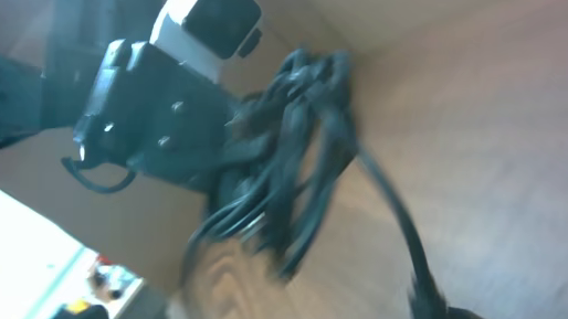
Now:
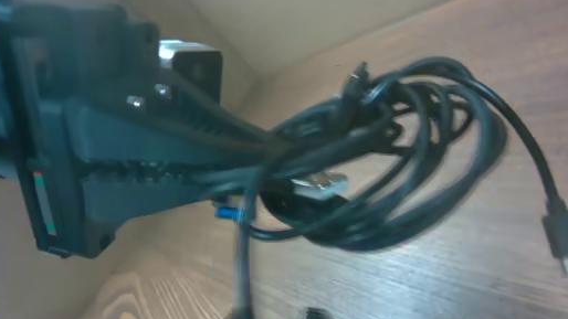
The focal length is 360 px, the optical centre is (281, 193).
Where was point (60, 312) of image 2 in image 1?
[176, 265]
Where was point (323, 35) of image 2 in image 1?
[424, 14]
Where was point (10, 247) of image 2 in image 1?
[141, 209]
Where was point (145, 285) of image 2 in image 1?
[243, 251]
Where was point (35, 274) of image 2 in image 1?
[159, 232]
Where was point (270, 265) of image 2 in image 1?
[349, 247]
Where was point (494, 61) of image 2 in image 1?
out of view
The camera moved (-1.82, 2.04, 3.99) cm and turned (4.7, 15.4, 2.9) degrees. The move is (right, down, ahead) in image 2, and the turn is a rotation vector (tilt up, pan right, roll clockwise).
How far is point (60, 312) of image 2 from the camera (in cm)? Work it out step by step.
Same point in image 1: (176, 265)
Lens distortion: small
Corrected for the turn = (176, 265) rotated by (-4.7, -15.4, -2.9) degrees = (60, 317)
Disparity in y = 317 - 312 = 5 px, too small to triangulate
Depth by eye ~ 72.9 cm
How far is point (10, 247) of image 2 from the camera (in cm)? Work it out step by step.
Same point in image 1: (141, 209)
Lens distortion: small
Corrected for the turn = (141, 209) rotated by (-4.7, -15.4, -2.9) degrees = (13, 255)
Disparity in y = 255 - 247 = 8 px, too small to triangulate
Depth by eye ~ 67.5 cm
